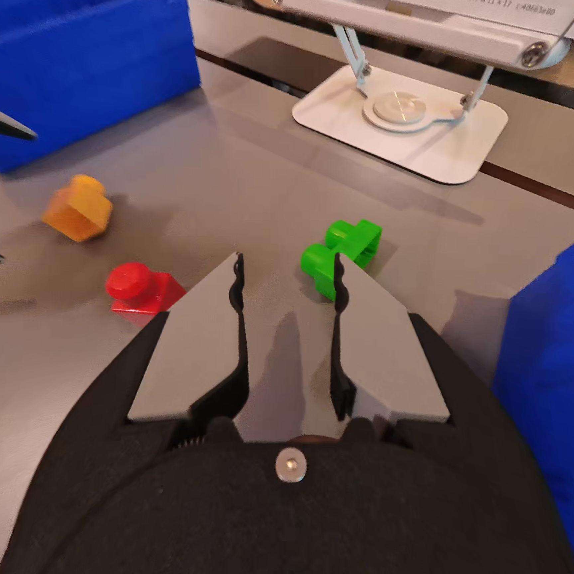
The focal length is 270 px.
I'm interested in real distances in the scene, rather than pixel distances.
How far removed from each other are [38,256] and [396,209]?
1.102ft

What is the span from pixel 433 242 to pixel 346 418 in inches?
6.65

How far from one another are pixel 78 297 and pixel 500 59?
34.7 centimetres

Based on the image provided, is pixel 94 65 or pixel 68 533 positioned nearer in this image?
pixel 68 533

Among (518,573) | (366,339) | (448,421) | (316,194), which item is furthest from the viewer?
(316,194)

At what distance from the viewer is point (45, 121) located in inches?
11.24

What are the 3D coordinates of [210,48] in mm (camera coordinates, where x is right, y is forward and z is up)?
(-122, 425, 384)

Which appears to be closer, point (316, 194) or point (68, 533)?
point (68, 533)

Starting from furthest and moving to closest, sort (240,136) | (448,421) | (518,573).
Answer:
(240,136), (448,421), (518,573)

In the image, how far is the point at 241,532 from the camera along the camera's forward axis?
0.043 metres

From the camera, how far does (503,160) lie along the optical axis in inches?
11.20

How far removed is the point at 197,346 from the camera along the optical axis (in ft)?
0.262

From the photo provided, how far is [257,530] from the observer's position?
0.141 feet

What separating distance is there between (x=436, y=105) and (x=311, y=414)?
1.249ft

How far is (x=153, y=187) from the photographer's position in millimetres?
283

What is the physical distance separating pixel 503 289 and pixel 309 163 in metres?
0.219

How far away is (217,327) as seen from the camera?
0.087m

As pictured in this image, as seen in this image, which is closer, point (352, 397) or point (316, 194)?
point (352, 397)

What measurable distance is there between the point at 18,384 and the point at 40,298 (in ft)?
0.226

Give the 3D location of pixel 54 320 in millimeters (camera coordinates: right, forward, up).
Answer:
(-185, 216, -27)

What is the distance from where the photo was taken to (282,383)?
0.623 ft

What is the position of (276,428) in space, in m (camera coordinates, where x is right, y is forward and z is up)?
(-0.006, 0.177, -0.092)

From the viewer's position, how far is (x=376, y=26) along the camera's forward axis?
18.6 cm
